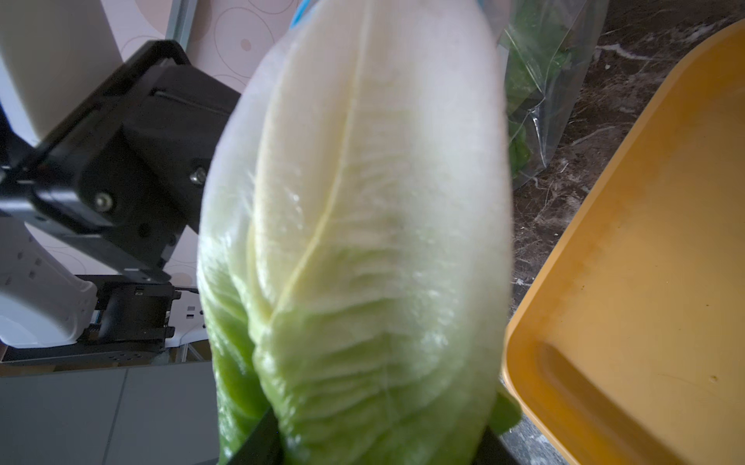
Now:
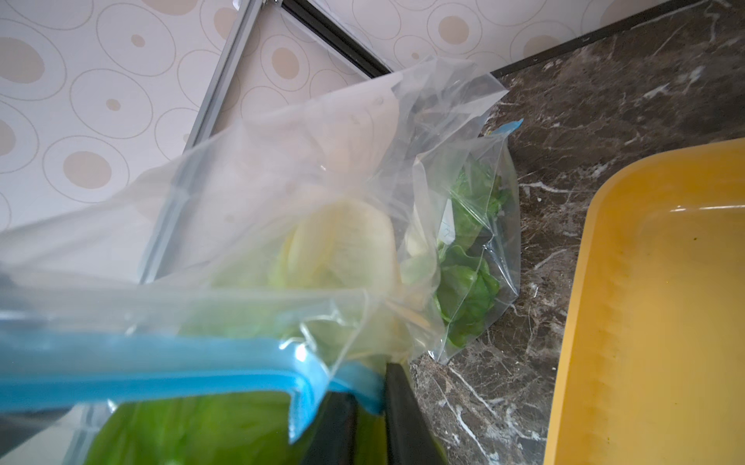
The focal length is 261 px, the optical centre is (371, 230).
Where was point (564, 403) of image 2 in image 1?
[561, 253]
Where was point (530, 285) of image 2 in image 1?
[560, 160]
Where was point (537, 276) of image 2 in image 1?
[571, 152]
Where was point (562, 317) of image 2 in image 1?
[582, 192]
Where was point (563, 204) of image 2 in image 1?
[634, 74]
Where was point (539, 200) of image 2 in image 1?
[607, 68]
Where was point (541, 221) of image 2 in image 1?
[599, 93]
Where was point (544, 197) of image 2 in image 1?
[615, 64]
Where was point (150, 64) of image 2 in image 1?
out of view
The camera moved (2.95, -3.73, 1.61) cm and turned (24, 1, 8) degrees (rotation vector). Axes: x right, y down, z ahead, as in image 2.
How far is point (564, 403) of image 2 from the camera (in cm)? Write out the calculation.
Same point in image 1: (561, 253)
Lens distortion: small, but non-square pixels can throw off triangulation
Estimated depth: about 21.7 cm
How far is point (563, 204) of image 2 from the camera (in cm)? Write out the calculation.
Same point in image 1: (634, 74)
Lens distortion: small, but non-square pixels can throw off triangulation
Estimated depth: about 33.2 cm
